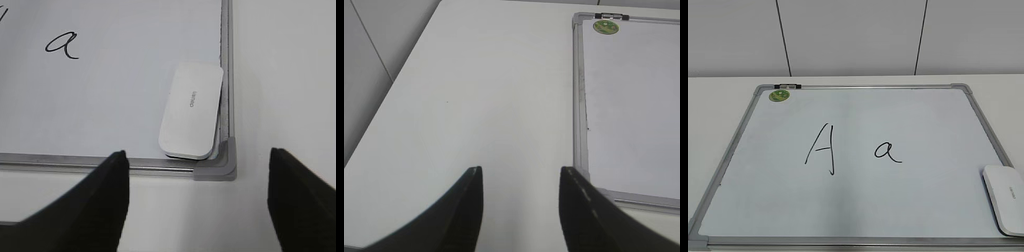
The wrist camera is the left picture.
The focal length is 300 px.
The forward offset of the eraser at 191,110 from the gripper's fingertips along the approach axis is 9.1 in.
